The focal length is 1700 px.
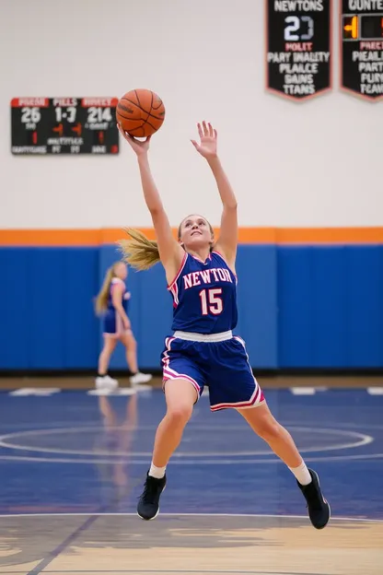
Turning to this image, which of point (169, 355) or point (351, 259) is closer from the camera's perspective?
point (169, 355)

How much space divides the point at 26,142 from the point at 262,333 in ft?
15.7

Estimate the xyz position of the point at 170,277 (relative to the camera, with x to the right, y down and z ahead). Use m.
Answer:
(-0.11, -0.05, 9.03)

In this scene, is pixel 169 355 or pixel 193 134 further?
pixel 193 134

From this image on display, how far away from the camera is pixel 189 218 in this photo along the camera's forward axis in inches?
369

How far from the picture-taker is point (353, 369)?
87.5 feet

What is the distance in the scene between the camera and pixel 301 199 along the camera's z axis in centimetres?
2673

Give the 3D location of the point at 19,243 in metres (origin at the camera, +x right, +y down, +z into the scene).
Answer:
(-2.69, -0.68, 26.55)

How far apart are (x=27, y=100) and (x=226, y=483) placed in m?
15.8

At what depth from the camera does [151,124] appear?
10146 millimetres

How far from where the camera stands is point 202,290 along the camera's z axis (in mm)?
8949

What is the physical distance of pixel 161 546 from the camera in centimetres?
856

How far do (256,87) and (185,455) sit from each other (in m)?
13.4

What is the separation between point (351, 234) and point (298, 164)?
143 centimetres

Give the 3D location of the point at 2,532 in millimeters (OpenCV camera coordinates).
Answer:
(-1015, 1311, 9095)

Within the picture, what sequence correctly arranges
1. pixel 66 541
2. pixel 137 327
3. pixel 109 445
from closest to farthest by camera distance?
pixel 66 541, pixel 109 445, pixel 137 327

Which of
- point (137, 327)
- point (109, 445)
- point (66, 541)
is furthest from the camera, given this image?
point (137, 327)

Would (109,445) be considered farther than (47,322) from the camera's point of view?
No

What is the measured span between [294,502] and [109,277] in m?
13.2

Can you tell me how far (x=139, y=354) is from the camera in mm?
26321

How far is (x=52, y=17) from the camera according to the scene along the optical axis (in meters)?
26.8

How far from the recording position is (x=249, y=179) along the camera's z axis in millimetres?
26701

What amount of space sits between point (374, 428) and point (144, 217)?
10440 millimetres
